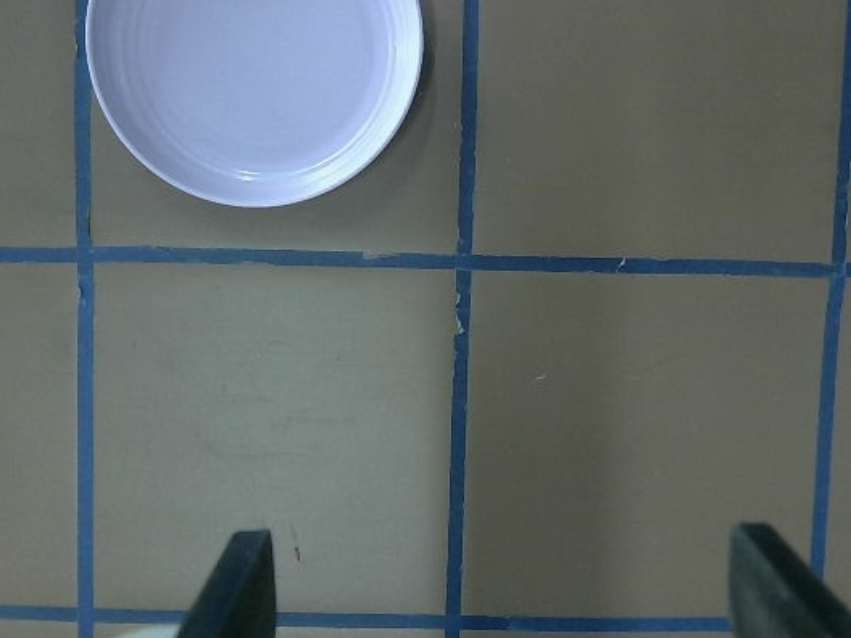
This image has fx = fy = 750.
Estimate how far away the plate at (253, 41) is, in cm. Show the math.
Actual span ≈ 20.0 cm
Opposite edges: (87, 46), (421, 46)
Span in pixels = 421 − 87 = 334 px
Depth = focal length × actual span ÷ span in pixels = 750 × 20.0 ÷ 334 = 44.9 cm
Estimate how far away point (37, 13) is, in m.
0.469
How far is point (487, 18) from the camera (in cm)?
47.2
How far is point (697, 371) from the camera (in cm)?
48.8
